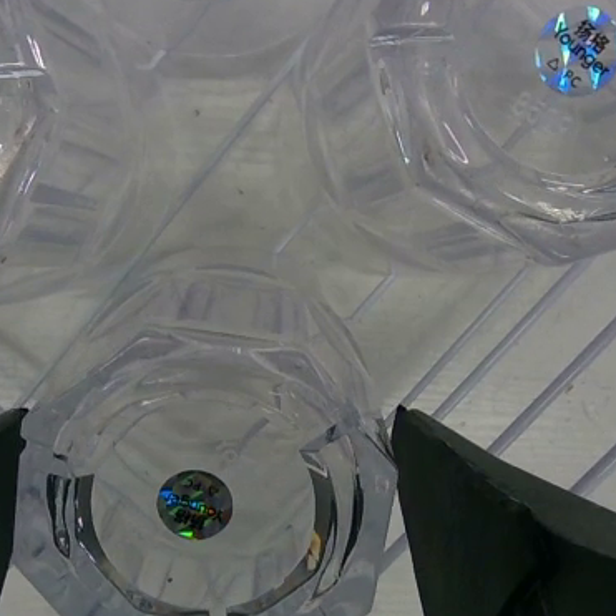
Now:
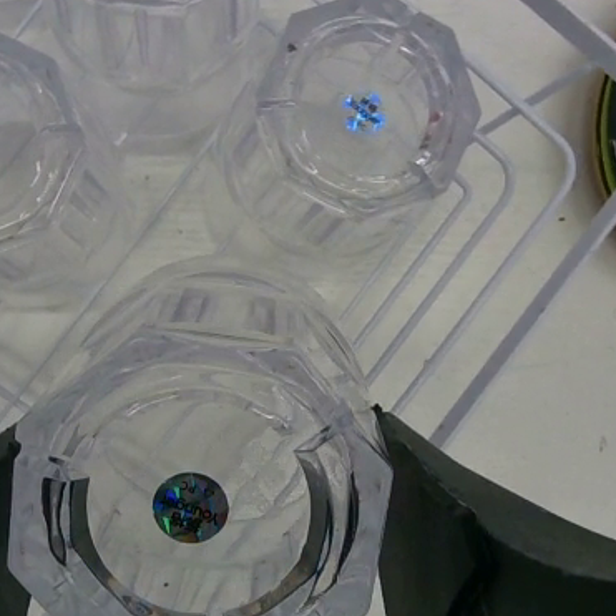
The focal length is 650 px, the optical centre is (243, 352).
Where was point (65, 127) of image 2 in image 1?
[19, 72]
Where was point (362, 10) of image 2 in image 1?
out of view
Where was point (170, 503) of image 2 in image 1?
moved
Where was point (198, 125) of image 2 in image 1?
[273, 37]
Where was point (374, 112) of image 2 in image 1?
[601, 50]
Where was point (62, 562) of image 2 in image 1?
moved
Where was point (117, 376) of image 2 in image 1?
moved
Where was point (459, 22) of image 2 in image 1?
out of view
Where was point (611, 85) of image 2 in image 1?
out of view
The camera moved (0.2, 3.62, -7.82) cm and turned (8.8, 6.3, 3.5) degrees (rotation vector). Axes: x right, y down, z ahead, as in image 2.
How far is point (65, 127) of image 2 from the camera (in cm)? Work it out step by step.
In image 1: (19, 72)
Lens distortion: small
Without the rotation = (19, 72) rotated by (-8.8, -6.3, -3.5) degrees = (-64, 190)
Disparity in x = -64 − 65 = -129 px
Pixels from centre = -64 − 243 = -307 px
Depth = (focal length × move right − pixels from centre × move ahead) / disparity = (650 × 0.2 − (-307) × (-7.82)) / (-129) = (130 − 2400.74) / (-129) = -2270.74 / (-129) = 17.6 cm
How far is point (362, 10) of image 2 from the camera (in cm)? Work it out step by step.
In image 1: out of view, so can't triangulate
Depth by eye ≈ 18.3 cm
